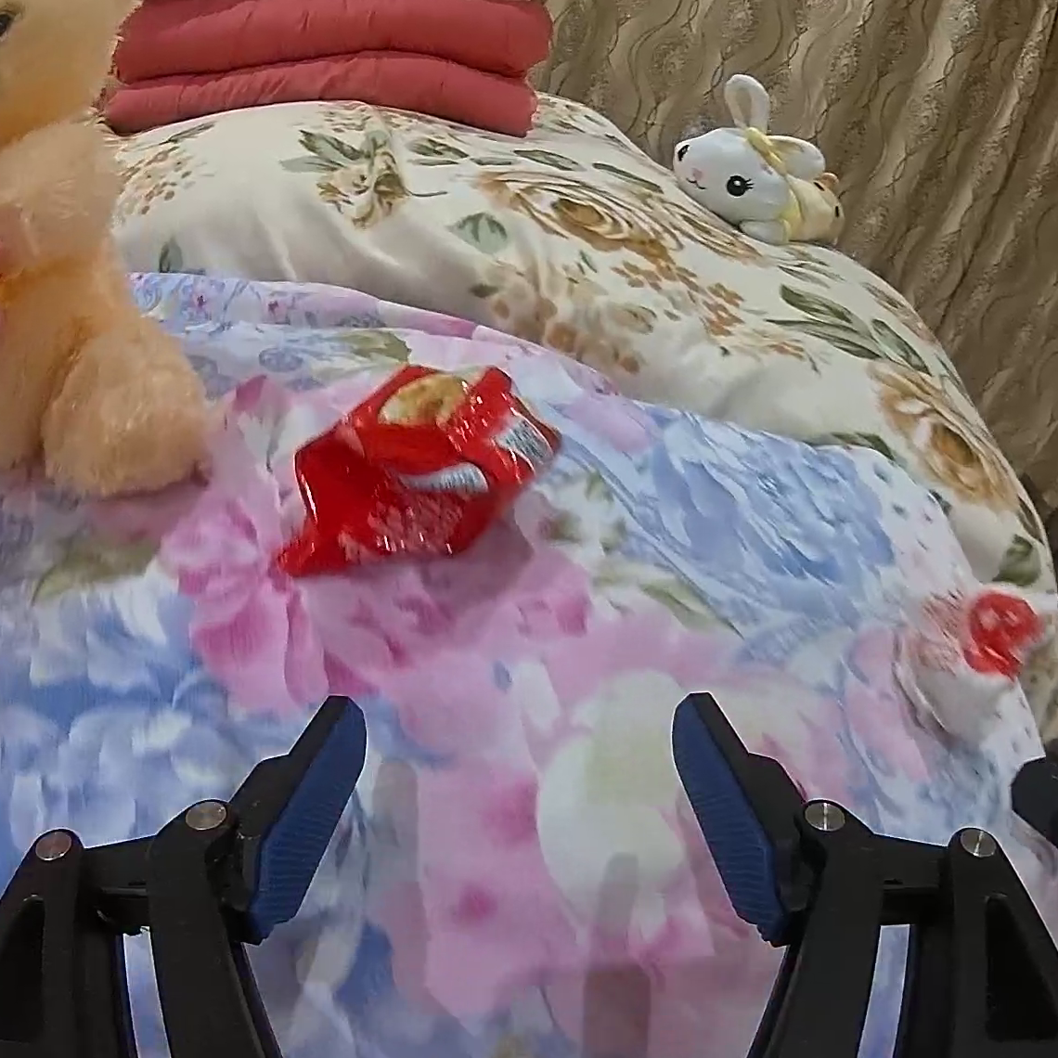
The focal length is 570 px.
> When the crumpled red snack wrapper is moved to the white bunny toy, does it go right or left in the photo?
right
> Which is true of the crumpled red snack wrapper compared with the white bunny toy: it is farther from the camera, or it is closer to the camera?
closer
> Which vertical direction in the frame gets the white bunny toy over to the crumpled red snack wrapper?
down
